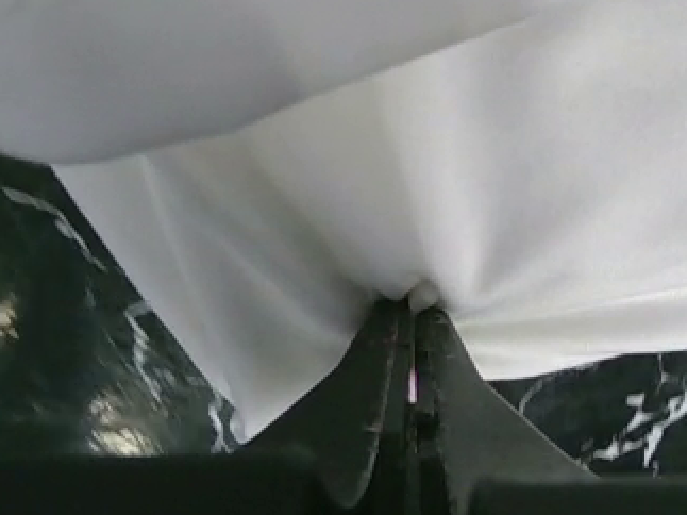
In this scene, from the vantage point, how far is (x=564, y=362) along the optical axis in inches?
6.36

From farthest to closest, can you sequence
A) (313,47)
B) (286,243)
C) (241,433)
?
(241,433) → (286,243) → (313,47)

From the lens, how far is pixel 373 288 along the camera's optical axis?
139 millimetres

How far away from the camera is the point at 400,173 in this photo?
0.123 meters

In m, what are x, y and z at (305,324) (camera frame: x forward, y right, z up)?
(0.143, -0.006, -0.011)

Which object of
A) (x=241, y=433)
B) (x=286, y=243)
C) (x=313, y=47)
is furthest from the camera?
(x=241, y=433)

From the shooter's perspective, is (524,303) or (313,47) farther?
(524,303)

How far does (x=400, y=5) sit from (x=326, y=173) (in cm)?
2.8

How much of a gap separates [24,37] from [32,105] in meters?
0.010

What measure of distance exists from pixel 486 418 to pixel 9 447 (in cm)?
10.7

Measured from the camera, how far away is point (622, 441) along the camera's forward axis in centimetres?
20.0

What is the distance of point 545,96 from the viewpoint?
118 millimetres

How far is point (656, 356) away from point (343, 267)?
0.083 m

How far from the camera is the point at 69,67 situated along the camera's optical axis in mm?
107

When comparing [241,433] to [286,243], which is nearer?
[286,243]

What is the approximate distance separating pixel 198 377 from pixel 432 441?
0.078 metres

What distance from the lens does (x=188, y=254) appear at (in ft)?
0.431

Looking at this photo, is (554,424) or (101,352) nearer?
(101,352)

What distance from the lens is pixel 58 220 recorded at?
0.127 meters

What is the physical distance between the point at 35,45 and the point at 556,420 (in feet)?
0.446

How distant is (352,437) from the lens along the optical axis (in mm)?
88

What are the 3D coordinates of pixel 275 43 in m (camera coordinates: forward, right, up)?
(0.108, -0.009, 0.028)

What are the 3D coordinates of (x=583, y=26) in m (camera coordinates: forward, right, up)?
(0.113, 0.034, 0.033)
